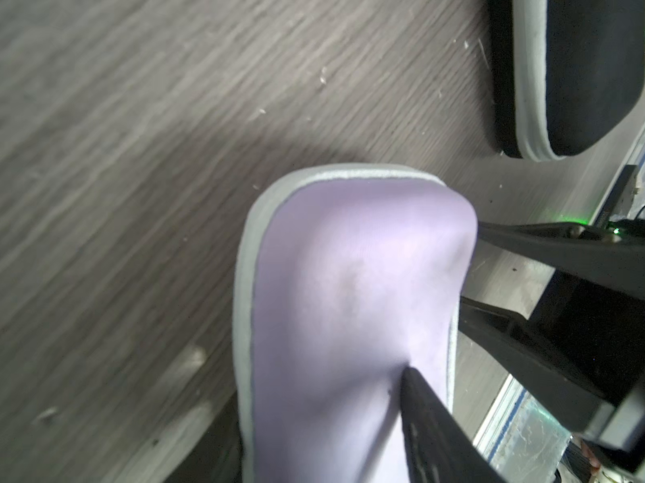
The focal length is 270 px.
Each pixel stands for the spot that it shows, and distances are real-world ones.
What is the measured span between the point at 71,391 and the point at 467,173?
0.545 feet

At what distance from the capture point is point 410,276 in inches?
3.11

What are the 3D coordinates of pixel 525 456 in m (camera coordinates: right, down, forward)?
(0.285, 0.282, 0.383)

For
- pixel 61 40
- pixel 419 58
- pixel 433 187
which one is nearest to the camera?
pixel 61 40

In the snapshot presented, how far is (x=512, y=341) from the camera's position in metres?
0.12

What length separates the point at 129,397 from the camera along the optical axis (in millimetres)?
77

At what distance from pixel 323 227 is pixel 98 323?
2.36 inches

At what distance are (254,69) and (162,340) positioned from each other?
75 mm

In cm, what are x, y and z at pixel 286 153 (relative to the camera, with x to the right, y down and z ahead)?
(-1.1, -2.6, 8.3)

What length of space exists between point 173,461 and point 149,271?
0.06 m

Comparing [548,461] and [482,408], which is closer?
[482,408]

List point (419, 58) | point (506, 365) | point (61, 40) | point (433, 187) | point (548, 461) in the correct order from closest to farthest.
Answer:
1. point (61, 40)
2. point (433, 187)
3. point (419, 58)
4. point (506, 365)
5. point (548, 461)

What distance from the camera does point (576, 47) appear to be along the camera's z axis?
0.10 meters

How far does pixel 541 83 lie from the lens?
11.1 centimetres

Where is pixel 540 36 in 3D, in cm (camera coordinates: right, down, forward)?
(8.7, -7.7, 10.3)

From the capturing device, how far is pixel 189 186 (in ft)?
0.23

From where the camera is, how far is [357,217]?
2.56 inches

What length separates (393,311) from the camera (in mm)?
79

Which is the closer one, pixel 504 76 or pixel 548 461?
pixel 504 76

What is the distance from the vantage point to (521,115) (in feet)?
0.40

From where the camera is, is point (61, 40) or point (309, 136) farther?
point (309, 136)

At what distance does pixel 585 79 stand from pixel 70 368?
200 millimetres

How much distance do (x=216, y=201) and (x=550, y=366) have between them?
147 millimetres
